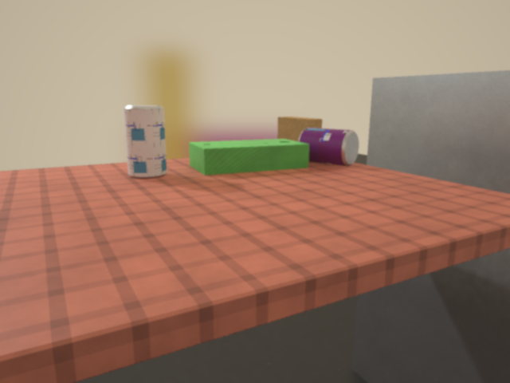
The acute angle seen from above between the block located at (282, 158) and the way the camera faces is 67°.
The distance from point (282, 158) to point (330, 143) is 10.8 centimeters.
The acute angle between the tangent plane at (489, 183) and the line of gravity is 0°.
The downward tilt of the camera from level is 13°.
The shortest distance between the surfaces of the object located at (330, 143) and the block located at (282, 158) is 0.9 centimeters.
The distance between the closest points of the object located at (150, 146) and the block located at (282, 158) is 6.2 centimeters.
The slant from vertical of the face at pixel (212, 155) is 0°.
